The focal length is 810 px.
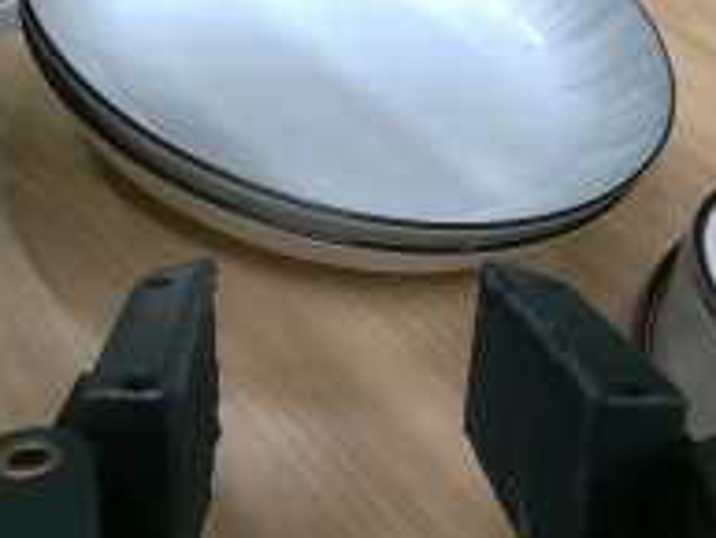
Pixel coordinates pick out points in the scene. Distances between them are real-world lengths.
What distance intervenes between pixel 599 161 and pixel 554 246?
2.9 centimetres

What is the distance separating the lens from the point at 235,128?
21.9cm

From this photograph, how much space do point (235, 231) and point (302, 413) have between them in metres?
0.04

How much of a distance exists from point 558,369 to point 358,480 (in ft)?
0.32

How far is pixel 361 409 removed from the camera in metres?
0.18

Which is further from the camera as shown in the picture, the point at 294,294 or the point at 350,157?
the point at 350,157

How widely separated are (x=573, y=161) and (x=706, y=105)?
112 millimetres

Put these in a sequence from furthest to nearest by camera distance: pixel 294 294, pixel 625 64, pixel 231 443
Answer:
pixel 625 64, pixel 294 294, pixel 231 443

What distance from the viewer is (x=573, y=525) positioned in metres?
0.08

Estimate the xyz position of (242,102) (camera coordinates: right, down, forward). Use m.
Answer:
(-0.033, -0.047, 0.228)

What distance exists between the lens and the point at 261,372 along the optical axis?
18.1 centimetres

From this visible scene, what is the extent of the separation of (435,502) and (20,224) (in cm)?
11.7

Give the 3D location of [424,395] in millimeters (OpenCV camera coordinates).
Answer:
(15, 29, 189)

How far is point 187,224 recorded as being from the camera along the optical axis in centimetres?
20.4

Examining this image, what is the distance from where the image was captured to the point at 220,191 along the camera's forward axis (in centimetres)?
16.6

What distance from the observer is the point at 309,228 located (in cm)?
16.8

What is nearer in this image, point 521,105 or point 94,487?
point 94,487

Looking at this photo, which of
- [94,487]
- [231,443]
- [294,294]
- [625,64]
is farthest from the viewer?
[625,64]

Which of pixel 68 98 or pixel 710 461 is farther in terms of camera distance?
pixel 68 98

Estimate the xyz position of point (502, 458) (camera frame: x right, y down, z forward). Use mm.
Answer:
(16, 22, 95)

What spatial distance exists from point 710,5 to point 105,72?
27.6cm

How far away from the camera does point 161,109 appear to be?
0.698 feet

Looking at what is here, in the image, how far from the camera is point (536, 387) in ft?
0.28
